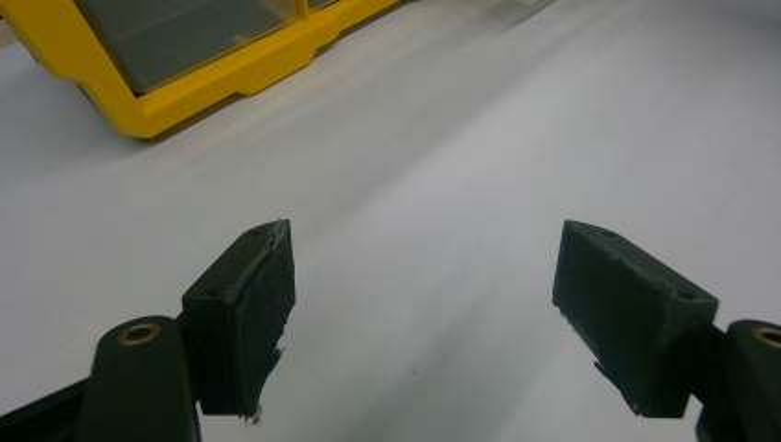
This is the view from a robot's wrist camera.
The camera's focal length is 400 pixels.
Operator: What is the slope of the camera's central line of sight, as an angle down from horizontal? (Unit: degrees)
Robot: 57
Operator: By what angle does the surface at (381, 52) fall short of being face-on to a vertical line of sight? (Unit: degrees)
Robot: 0
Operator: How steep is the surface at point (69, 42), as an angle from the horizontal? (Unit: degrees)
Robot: 85
